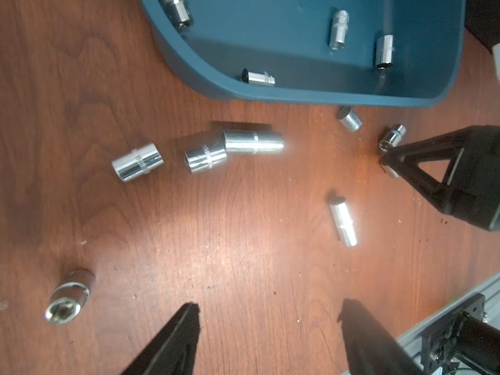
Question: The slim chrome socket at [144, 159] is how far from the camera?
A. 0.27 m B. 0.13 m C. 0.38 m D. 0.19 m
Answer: B. 0.13 m

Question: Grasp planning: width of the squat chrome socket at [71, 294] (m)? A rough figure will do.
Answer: 0.02 m

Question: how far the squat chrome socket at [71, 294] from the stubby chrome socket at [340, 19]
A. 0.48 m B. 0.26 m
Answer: B. 0.26 m

